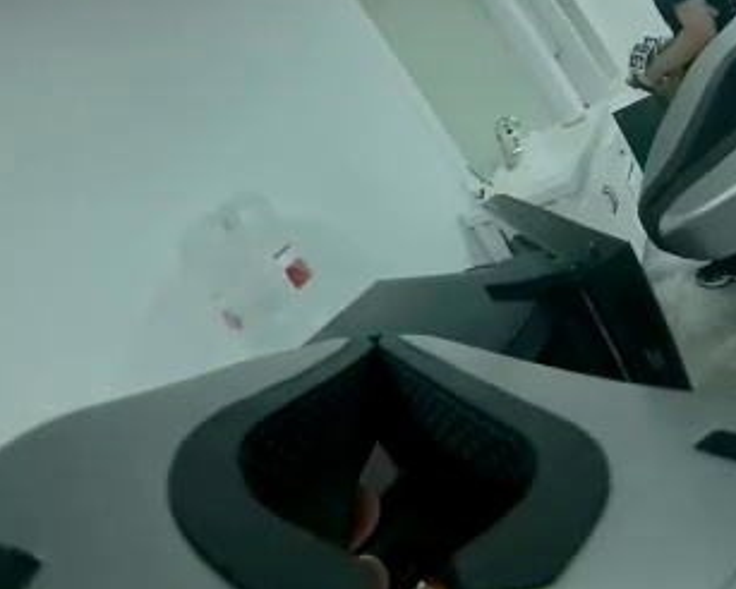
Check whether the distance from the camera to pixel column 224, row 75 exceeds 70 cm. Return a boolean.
True

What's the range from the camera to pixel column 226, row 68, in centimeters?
Maybe 100.9 cm.

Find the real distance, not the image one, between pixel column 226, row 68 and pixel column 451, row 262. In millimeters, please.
It's about 1157 mm.

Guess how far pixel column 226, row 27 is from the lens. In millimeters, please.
That's 1000 mm.

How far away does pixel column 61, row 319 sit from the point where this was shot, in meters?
Close to 0.798 m.

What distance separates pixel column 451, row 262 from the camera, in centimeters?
Somewhere near 149.8 cm.

